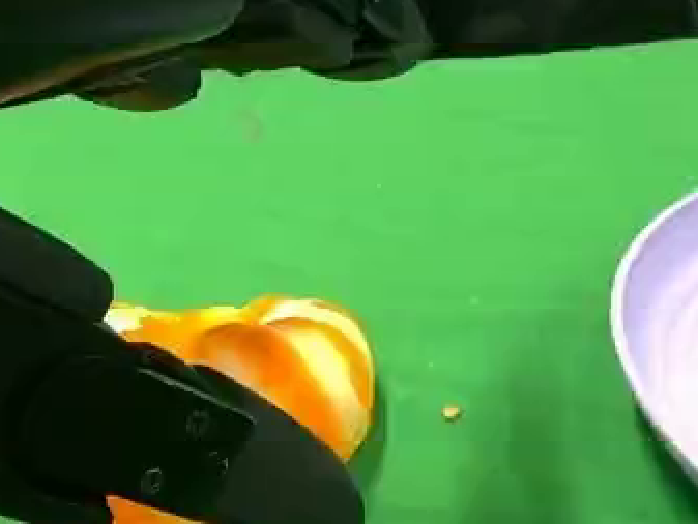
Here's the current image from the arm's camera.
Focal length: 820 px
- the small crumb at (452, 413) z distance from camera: 9.5 in
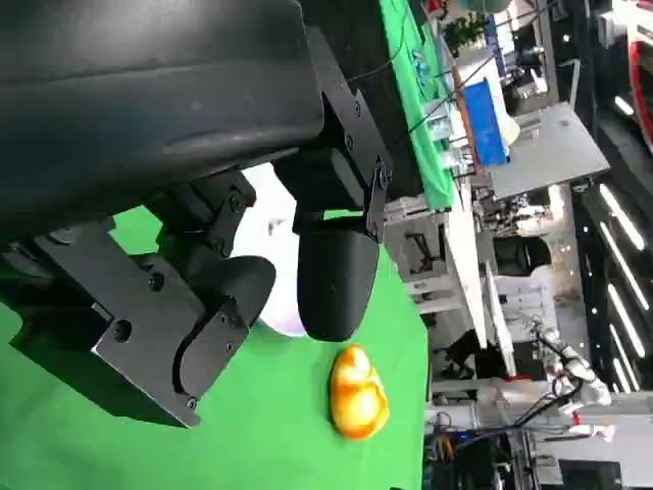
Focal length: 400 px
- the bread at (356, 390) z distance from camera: 17.7 in
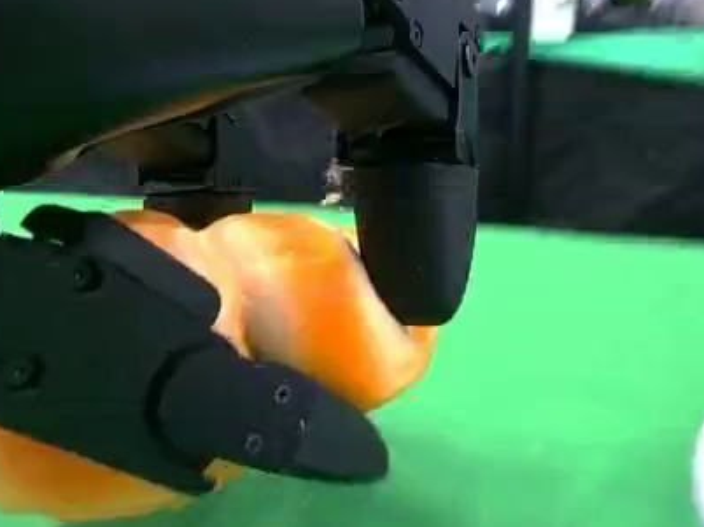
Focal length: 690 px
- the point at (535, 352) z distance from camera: 10.9 in
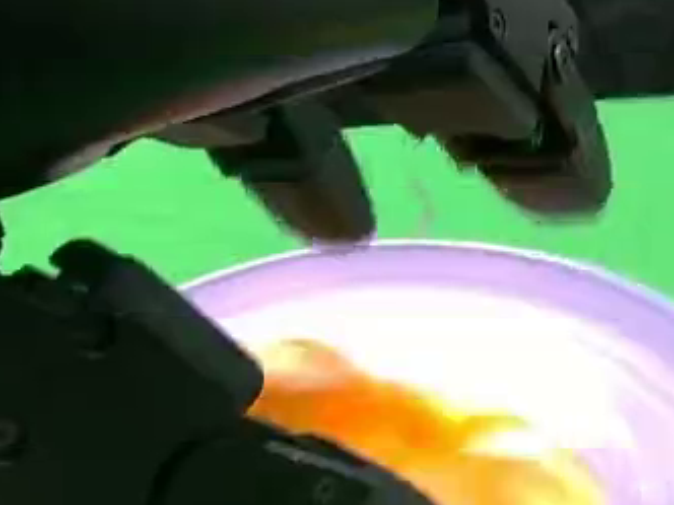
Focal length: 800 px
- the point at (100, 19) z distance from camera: 2.6 in
